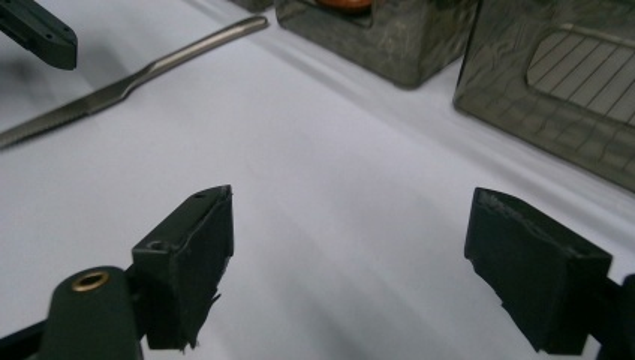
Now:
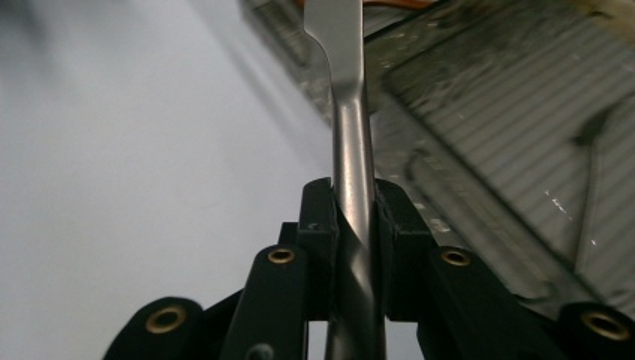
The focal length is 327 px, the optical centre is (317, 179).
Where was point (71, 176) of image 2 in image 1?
[118, 173]
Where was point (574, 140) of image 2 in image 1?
out of view
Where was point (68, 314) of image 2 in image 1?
hidden
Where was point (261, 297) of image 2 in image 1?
on the gripper
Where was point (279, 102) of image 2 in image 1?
[338, 77]
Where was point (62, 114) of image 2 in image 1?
[102, 122]
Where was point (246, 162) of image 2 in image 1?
[321, 128]
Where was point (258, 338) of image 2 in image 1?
on the gripper
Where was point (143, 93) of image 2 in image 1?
[189, 92]
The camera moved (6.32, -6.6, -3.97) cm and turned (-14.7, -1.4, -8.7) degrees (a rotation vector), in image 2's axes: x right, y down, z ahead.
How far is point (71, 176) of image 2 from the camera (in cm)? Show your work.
Match in image 1: (118, 173)
Lens distortion: small
Without the rotation = (118, 173) rotated by (14.7, 1.4, 8.7) degrees = (129, 57)
Parallax in y = 57 − 176 = -119 px
Pixels from centre = 57 − 179 = -122 px
Depth = (focal length × move down − pixels from centre × move ahead) ÷ parallax = (327 × (-6.6) − (-122) × (-3.97)) ÷ (-119) = (-2158.2 − 484.34) ÷ (-119) = -2642.54 ÷ (-119) = 22.2 cm
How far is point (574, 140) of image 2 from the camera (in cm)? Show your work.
Match in image 1: out of view, so can't triangulate
Depth by eye ≈ 22.3 cm
